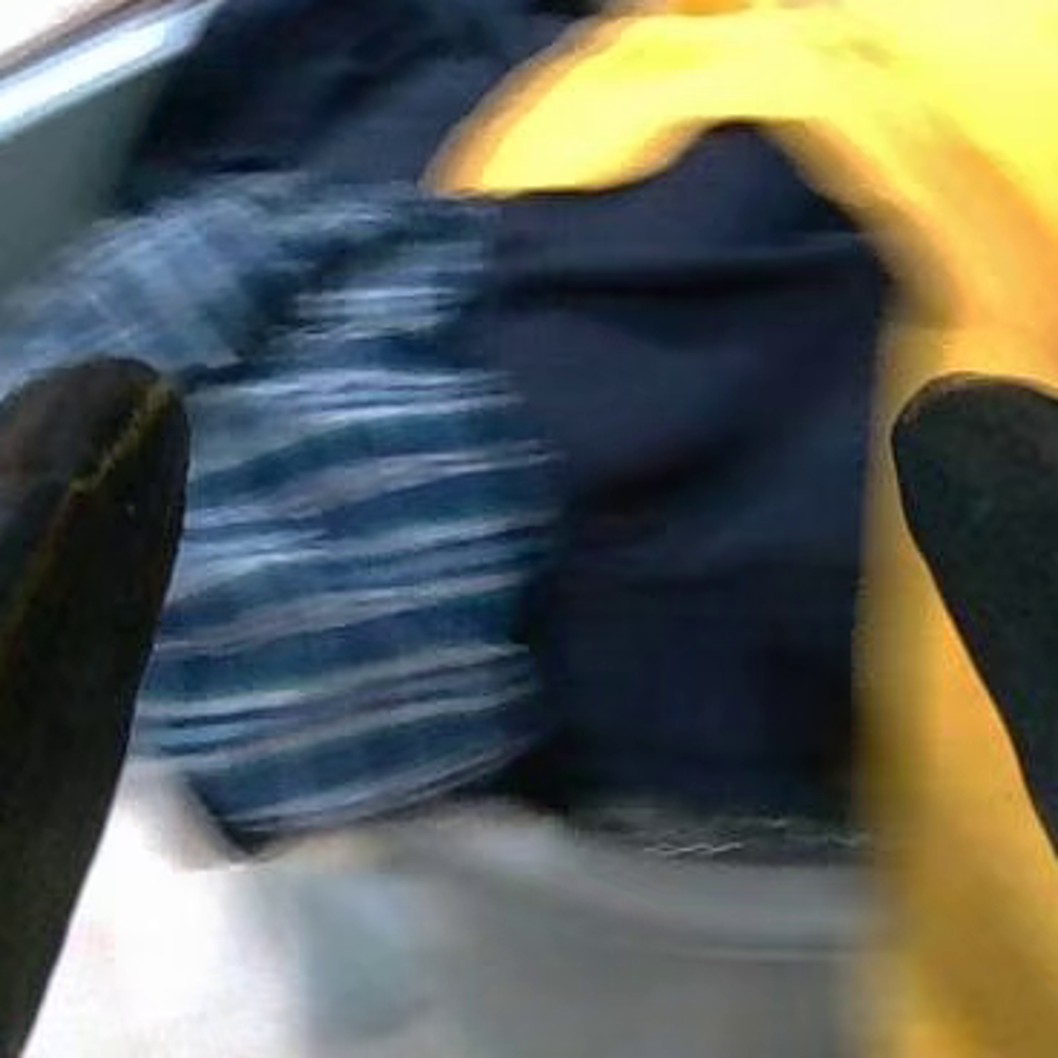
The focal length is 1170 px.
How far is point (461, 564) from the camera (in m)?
0.241
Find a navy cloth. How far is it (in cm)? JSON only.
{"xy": [357, 44], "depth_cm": 42.3}
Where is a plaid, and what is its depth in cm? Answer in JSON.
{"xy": [340, 677], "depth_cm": 23.4}
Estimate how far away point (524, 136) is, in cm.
32.0
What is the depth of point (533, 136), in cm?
31.8
